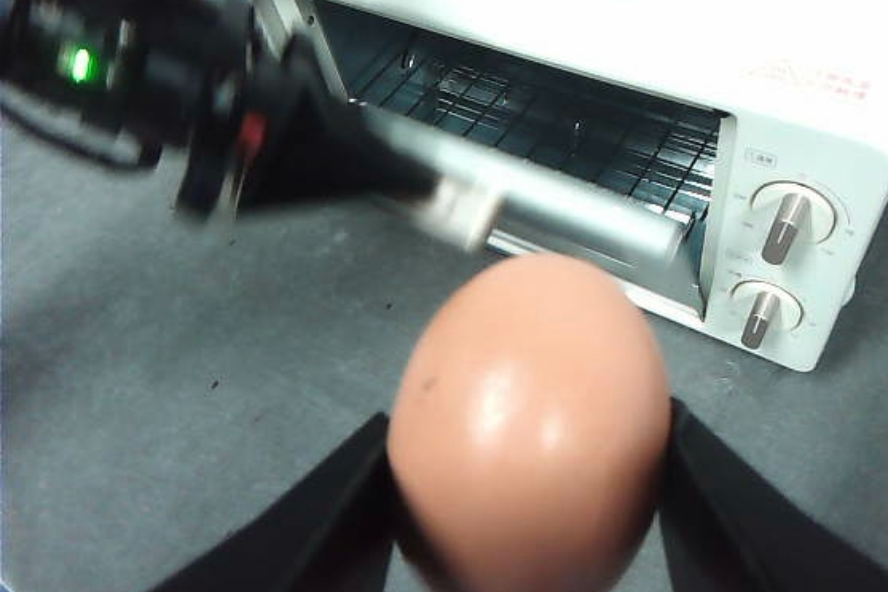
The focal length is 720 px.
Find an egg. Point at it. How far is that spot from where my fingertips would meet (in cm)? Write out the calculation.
Where the fingertips would meet: pixel (528, 428), depth ≈ 12.3 cm
Egg: pixel (530, 425), depth ≈ 9.5 cm
Ahead = object depth - fingertip depth = 9.5 - 12.3 = -2.8 cm
Right of the fingertips ≈ 0.0 cm
Down from the fingertips ≈ -0.7 cm
Distance = √(ahead² + right² + down²) = √((-2.8)² + 0.0² + (-0.7)²) = 2.9 cm
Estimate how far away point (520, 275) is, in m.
0.109
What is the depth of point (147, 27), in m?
0.257
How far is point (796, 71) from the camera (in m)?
0.302
